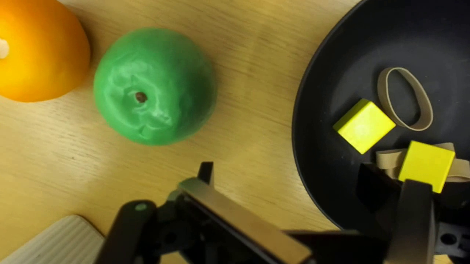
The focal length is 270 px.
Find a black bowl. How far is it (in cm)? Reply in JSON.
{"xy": [408, 34], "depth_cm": 19.7}
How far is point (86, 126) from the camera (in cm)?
24.4
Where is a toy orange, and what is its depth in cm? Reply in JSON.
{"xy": [44, 46], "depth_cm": 17.4}
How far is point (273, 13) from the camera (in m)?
0.20
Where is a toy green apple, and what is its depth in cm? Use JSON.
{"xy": [155, 90], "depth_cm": 15.4}
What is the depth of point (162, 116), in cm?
16.0
